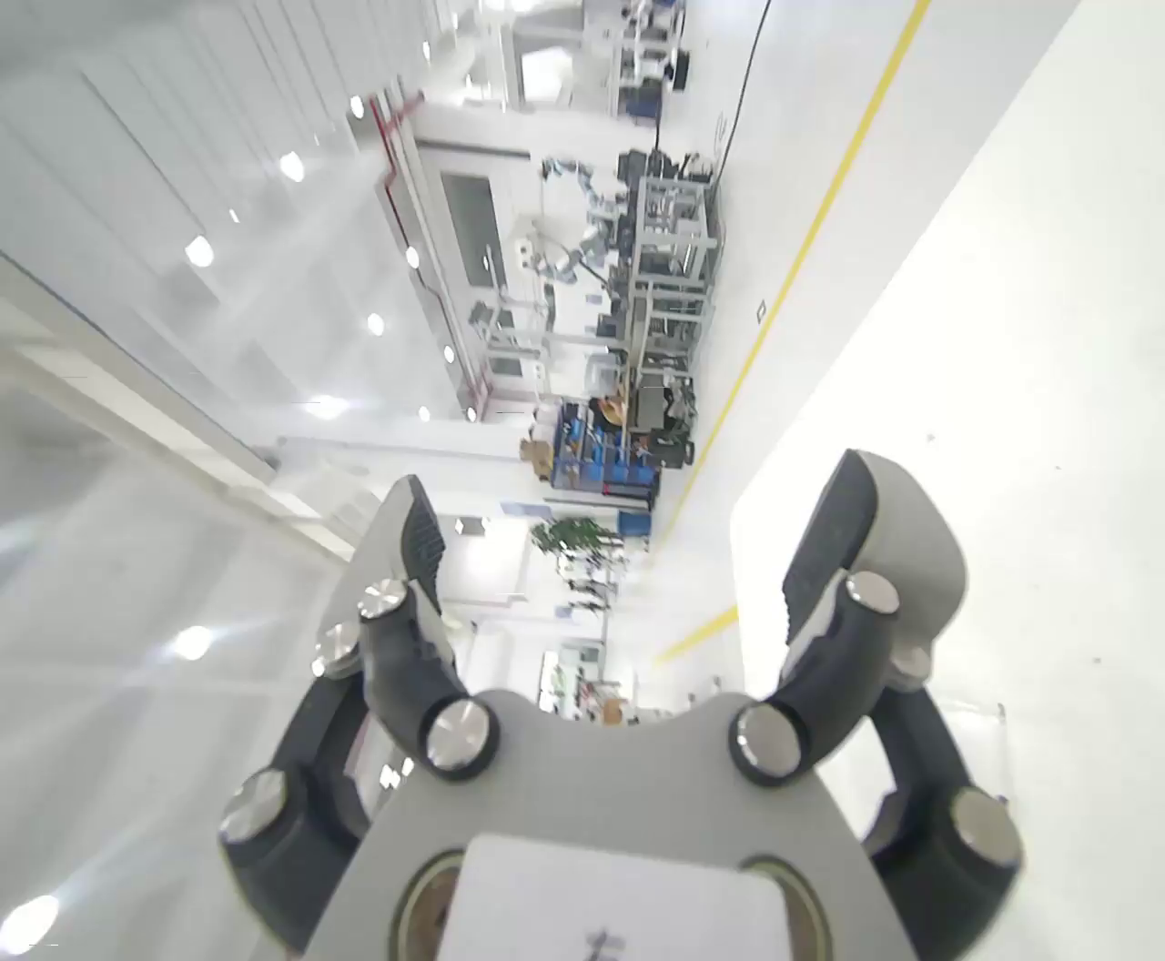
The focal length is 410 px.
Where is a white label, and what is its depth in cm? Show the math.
Position in the image: (528, 899)
Edge pixels: (454, 897), (783, 897)
Span in the image = 783 - 454 = 329 px
Physical span ≈ 3.5 cm
Distance = focal length * physical span / span in the image = 410 * 3.5 / 329 = 4.4 cm
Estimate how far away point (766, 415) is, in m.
2.387
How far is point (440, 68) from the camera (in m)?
5.457
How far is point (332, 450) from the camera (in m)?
5.030
